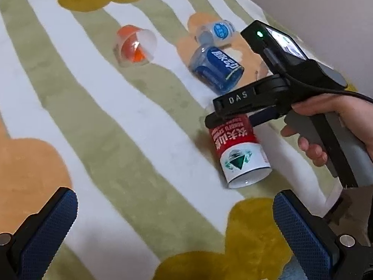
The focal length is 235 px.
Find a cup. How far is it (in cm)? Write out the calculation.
Pixel: (239, 151)
Endpoints: (219, 159), (260, 144)
Span in the image = √((260 - 219)² + (159 - 144)²) = 44 px
Actual span ≈ 5.5 cm
Depth = focal length · actual span / span in the image = 235 · 5.5 / 44 = 29.4 cm
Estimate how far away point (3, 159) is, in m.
0.231
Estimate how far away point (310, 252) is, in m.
0.072
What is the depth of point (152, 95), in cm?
36.0
